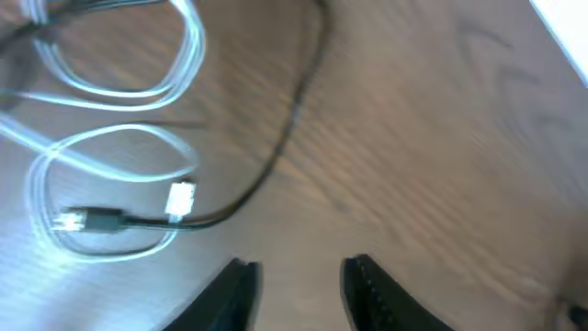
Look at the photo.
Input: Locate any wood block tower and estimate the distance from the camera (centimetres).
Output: No wood block tower in this image.
Input: Any white plug in view?
Output: Yes.
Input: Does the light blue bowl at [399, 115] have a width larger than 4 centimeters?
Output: Not in this picture.
